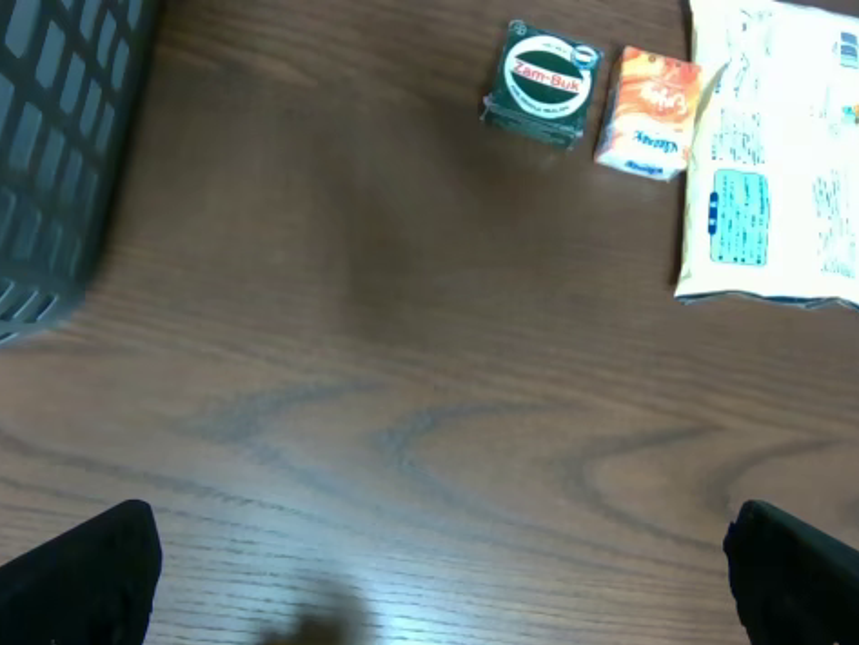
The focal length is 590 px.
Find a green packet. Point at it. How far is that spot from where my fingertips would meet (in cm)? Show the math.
Where the fingertips would meet: at (432, 537), depth ≈ 9.5 cm
Green packet: at (536, 102), depth ≈ 36.0 cm
Forward = object depth − fingertip depth = 36.0 − 9.5 = 26.5 cm
Right of the fingertips ≈ 6.1 cm
Down from the fingertips ≈ -17.2 cm
Straight-line distance = √(forward² + right² + down²) = √(26.5² + 6.1² + (-17.2)²) = 32.2 cm
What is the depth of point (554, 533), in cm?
35.2
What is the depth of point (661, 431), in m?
0.37
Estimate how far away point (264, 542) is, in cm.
33.2
